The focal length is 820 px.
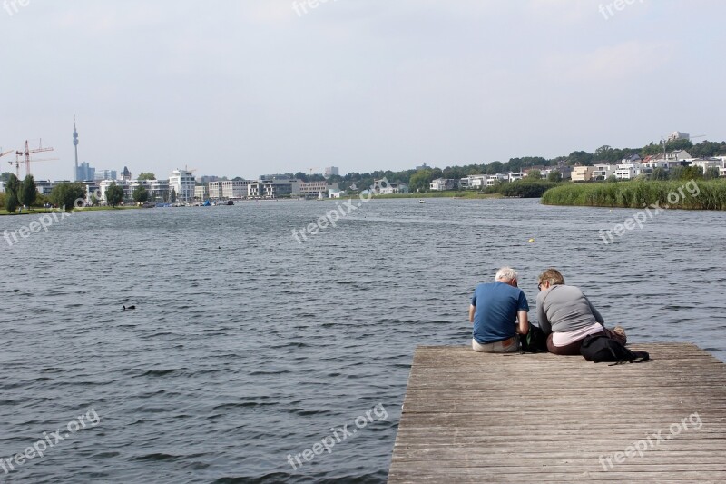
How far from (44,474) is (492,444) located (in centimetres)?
740

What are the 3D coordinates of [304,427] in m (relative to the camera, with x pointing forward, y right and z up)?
(14.30, -1.03, -3.25)

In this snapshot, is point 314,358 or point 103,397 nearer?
point 103,397

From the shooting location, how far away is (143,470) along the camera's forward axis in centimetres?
1243

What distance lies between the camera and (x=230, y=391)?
16.7 m

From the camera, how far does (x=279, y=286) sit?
35312 mm

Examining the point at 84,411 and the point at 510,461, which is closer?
the point at 510,461

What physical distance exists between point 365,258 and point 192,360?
29467 millimetres

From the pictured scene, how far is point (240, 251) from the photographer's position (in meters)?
57.7

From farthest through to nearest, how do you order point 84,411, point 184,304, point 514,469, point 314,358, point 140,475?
point 184,304, point 314,358, point 84,411, point 140,475, point 514,469

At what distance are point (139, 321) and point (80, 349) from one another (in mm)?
4506

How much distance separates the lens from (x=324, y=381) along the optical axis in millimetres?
17359

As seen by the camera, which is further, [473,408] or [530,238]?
[530,238]

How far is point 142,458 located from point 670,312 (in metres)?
18.0

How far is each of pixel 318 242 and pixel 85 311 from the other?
37.0 meters

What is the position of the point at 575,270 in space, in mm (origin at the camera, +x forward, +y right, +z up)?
(39250, 10237, -1353)

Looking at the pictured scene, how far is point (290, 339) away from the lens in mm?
22328

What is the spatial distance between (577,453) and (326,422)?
674cm

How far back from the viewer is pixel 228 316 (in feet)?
87.7

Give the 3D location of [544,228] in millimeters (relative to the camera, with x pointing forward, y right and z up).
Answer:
(75750, 16808, 1264)

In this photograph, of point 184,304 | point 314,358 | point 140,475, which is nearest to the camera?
point 140,475

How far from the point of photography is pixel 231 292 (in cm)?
3328

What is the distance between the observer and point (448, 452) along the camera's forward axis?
8.62 m
